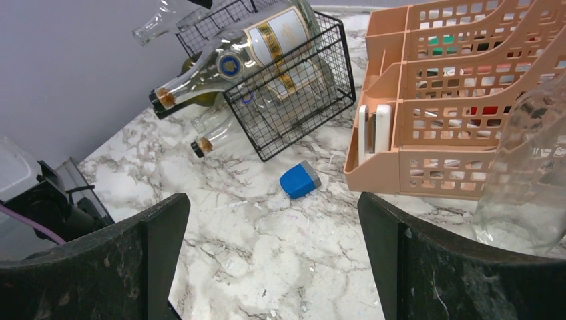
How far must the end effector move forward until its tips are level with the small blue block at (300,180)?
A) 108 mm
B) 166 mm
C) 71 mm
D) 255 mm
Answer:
B
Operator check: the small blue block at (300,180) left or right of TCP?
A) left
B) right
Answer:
B
